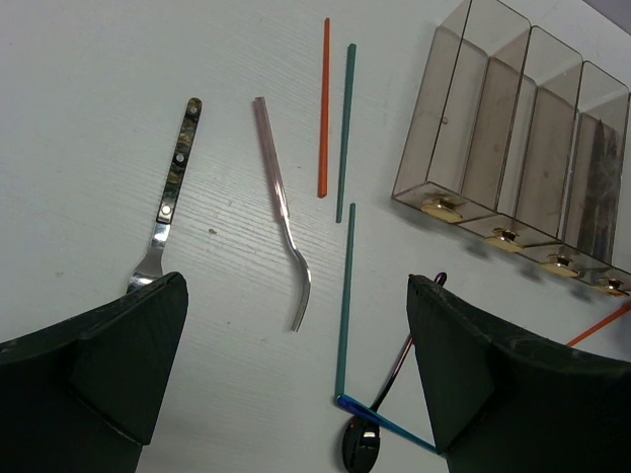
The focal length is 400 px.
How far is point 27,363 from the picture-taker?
6.7 centimetres

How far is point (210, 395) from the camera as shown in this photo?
325mm

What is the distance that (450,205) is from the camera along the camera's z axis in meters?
0.378

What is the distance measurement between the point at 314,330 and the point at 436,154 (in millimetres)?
231

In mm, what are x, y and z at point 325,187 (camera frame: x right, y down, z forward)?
(10, -46, 380)

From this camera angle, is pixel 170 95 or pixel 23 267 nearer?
pixel 23 267

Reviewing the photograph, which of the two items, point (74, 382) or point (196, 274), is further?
point (196, 274)

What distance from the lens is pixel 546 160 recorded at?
1.606 ft

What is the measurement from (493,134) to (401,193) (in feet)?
0.540

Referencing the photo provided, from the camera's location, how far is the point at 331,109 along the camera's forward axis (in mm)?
396

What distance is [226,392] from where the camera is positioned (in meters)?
0.330

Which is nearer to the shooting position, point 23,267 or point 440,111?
point 23,267

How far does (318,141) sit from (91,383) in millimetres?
330

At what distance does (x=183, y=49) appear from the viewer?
353 mm

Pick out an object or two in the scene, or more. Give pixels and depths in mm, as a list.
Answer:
- dark-handled fork [173,189]: 329 mm
- orange-red chopstick [323,108]: 392 mm
- pale fork [282,194]: 365 mm
- green chopstick [344,135]: 396 mm
- black spoon [359,448]: 343 mm

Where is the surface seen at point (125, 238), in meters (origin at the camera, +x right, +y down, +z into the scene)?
(-0.154, 0.002, 0.318)

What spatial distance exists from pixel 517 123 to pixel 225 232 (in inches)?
14.72

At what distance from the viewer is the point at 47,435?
72 millimetres
